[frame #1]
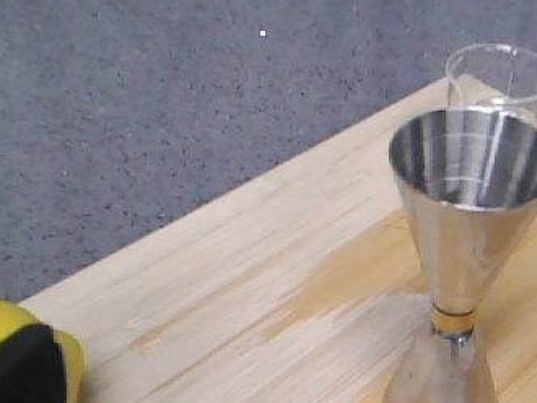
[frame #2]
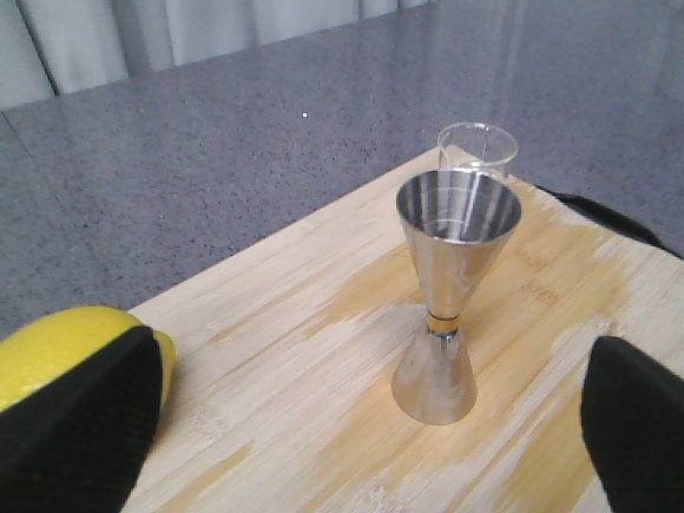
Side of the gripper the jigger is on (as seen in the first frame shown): right
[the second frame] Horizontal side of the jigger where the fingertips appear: left
